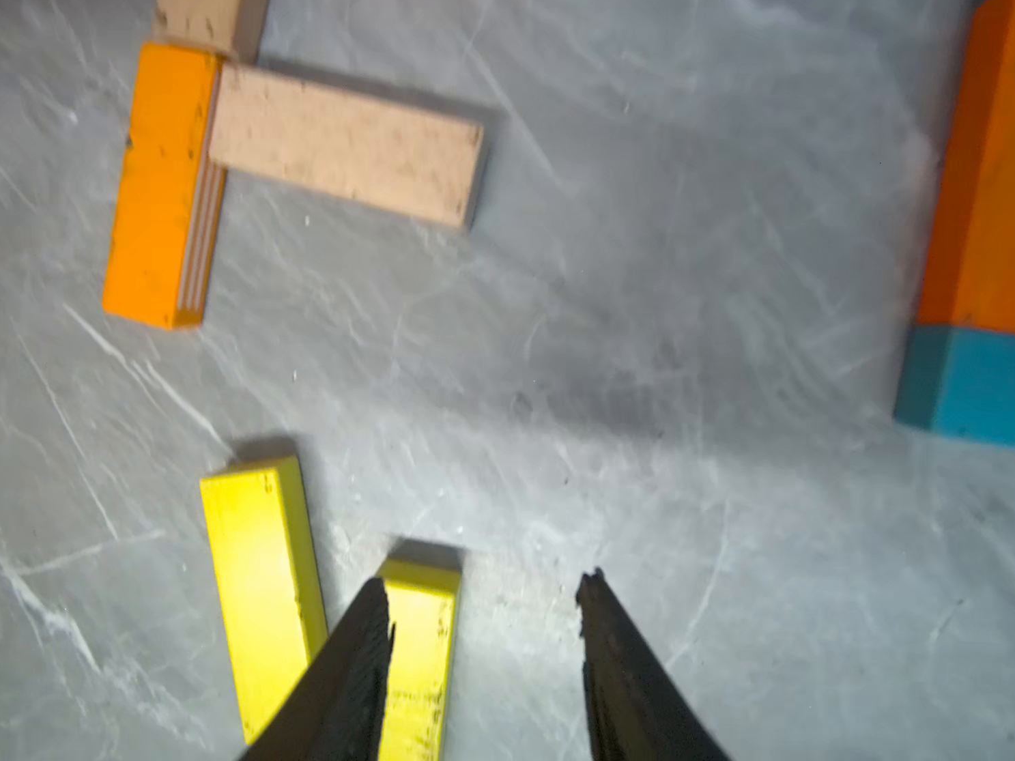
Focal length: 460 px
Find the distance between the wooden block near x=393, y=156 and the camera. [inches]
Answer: approximately 5.7 in
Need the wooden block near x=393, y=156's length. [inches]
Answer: approximately 3.5 in
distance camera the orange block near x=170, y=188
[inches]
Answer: approximately 6.1 in
